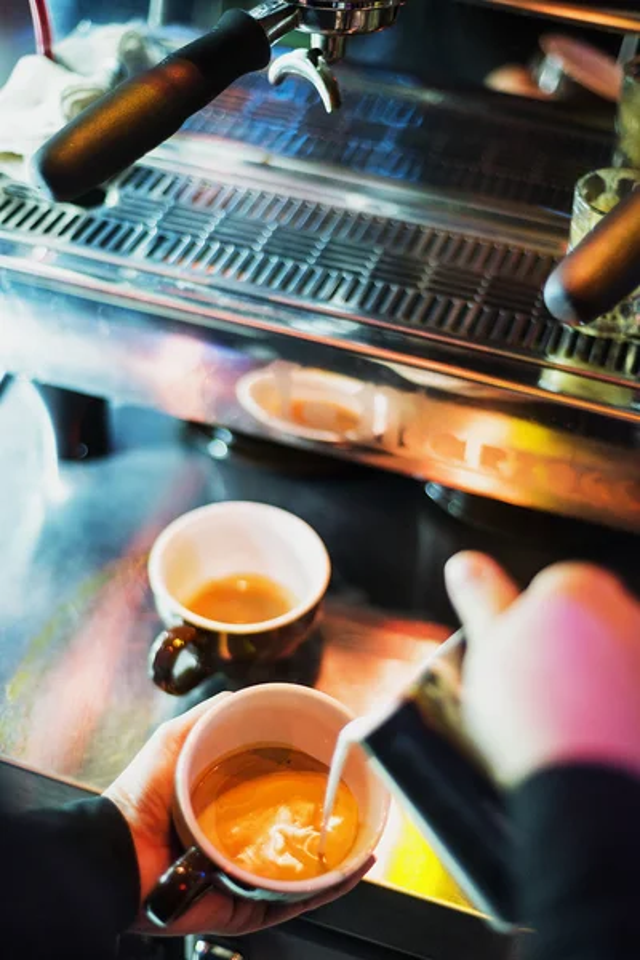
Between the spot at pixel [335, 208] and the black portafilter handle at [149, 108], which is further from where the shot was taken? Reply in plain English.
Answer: Measured from the camera, the farther of the black portafilter handle at [149, 108] and the spot at pixel [335, 208] is the spot at pixel [335, 208].
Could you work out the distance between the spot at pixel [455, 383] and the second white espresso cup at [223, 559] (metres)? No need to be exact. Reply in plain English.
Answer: The second white espresso cup at [223, 559] lies at a distance from the spot at pixel [455, 383] of about 0.17 metres.
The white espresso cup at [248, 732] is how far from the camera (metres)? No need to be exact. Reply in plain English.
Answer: The z-distance from the camera to the white espresso cup at [248, 732] is 0.73 metres.
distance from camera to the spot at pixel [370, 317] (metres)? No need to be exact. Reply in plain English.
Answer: Looking through the camera, the spot at pixel [370, 317] is about 0.76 metres away.
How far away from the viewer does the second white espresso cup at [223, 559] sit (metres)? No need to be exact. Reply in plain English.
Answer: The second white espresso cup at [223, 559] is at a depth of 0.83 metres.
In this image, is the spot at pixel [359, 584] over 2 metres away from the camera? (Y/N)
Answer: N
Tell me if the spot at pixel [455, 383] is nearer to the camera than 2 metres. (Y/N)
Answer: Y
